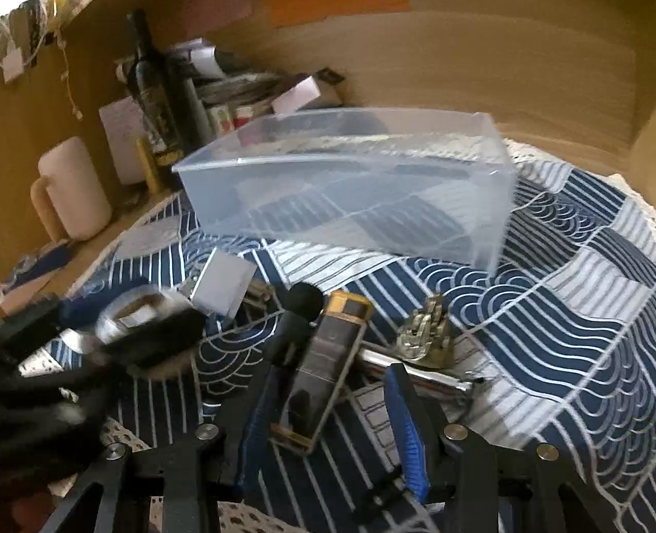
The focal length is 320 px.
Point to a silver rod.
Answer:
(419,374)

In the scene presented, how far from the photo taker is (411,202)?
7.31 inches

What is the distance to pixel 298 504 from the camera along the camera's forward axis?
0.100 metres

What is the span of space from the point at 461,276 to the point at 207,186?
0.201 metres

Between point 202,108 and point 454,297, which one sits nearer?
point 454,297

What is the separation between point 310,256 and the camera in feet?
0.746

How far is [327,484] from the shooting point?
107 mm

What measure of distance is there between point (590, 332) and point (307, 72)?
18.47 inches

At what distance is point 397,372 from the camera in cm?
11.0

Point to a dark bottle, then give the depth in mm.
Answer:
(153, 85), 312 mm

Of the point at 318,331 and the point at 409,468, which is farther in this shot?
the point at 318,331

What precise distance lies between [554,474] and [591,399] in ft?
0.247

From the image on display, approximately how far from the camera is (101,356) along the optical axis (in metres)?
0.084

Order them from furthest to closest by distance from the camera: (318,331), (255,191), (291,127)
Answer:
(291,127)
(255,191)
(318,331)

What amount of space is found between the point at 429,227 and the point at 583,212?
188 mm

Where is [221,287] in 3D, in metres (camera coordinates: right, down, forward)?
(-0.060, 0.011, 0.172)

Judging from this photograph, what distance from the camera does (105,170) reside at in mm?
404

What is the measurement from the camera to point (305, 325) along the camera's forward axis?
0.488 ft

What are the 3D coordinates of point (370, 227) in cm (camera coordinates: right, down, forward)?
(2.9, -2.7, 21.2)
